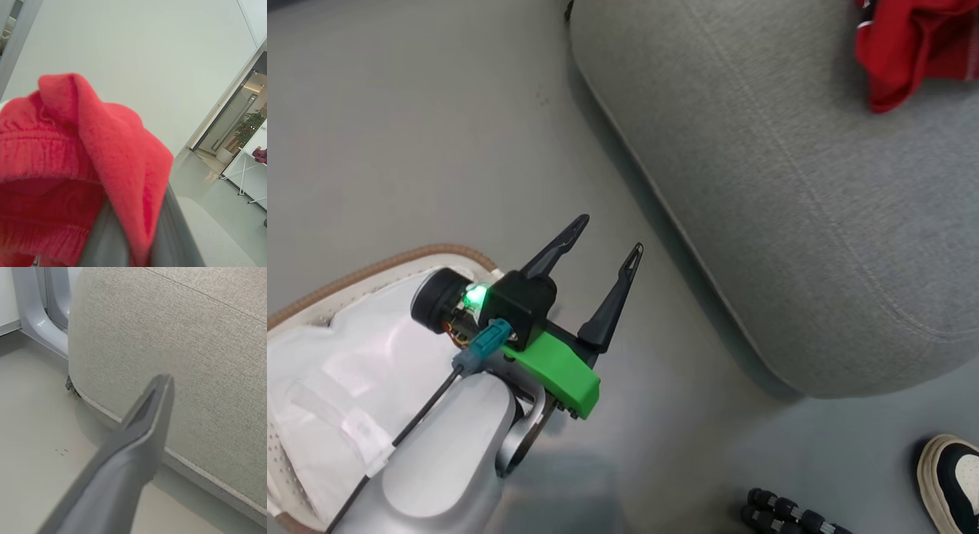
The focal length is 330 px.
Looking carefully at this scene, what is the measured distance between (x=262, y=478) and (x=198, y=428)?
0.09 meters

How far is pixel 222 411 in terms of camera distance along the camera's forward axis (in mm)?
333

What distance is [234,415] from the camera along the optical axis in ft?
1.07

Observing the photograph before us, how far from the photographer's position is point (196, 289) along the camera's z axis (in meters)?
0.33

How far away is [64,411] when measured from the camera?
2.072 ft

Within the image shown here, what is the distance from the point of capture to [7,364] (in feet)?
2.33

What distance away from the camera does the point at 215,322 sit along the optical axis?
1.025 feet

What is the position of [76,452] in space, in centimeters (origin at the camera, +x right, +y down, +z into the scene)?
(-8.4, 8.2, 57.2)

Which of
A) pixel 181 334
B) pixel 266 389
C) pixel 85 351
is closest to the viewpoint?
pixel 266 389

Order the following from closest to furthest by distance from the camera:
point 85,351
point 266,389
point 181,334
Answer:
1. point 266,389
2. point 181,334
3. point 85,351

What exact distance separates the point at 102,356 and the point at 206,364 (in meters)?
0.15

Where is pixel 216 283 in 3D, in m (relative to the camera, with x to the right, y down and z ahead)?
(0.084, -0.123, 0.321)

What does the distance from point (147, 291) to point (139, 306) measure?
19 millimetres

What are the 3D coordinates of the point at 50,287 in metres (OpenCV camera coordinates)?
(-0.159, -0.224, 0.686)

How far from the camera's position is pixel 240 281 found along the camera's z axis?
0.32 m

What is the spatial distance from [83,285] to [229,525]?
393mm

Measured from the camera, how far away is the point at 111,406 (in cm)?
46.9

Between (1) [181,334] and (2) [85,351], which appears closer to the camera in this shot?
(1) [181,334]

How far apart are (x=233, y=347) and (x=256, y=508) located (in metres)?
0.21

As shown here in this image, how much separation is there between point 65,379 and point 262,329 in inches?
18.58

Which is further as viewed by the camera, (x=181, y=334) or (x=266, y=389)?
(x=181, y=334)

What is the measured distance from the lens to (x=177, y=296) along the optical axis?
334 millimetres
